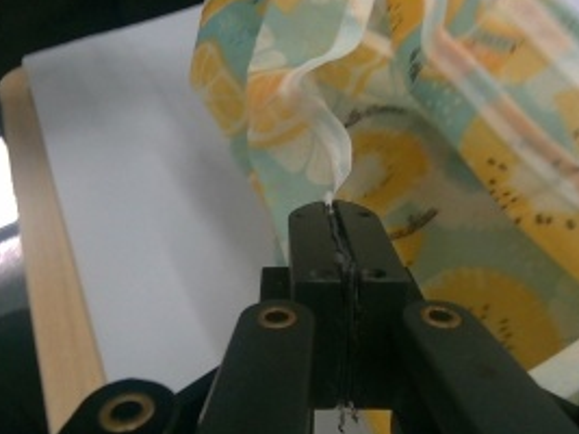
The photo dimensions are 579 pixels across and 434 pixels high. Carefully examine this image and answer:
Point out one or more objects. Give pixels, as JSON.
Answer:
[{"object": "cloth", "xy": [436, 118]}]

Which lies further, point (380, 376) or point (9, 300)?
point (9, 300)

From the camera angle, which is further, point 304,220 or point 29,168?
point 29,168

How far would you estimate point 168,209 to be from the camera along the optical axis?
26.9 cm

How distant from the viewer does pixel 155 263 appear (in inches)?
9.71

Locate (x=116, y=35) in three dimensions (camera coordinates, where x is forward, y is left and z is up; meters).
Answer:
(0.403, 0.149, 0.156)

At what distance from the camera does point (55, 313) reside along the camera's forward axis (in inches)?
9.18

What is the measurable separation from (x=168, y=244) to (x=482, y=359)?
21.2cm

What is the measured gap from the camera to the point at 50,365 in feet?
0.711

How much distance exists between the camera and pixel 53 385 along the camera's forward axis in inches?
8.31

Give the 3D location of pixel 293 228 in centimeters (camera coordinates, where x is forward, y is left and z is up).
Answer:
(10.3, -0.1, -0.3)

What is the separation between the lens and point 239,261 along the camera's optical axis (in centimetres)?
24.2

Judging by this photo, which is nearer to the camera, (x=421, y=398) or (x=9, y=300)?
(x=421, y=398)

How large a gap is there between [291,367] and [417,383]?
18mm

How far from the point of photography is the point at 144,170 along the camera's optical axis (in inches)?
11.49

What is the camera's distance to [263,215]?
26.0cm

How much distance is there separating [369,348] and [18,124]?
1.110 ft

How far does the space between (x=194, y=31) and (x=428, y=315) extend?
380 mm
